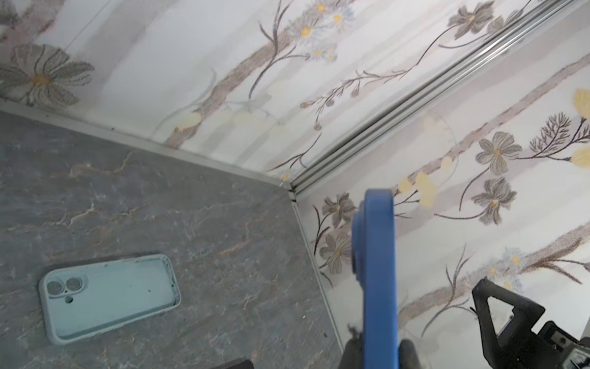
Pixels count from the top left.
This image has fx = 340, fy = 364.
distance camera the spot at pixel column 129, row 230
About 556 millimetres.

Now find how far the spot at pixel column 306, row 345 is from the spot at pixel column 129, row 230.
About 375 millimetres.

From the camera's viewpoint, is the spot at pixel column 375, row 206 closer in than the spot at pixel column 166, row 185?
Yes.

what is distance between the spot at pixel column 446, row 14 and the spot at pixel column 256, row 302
About 650 millimetres.

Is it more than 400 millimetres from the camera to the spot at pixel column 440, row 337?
Yes.

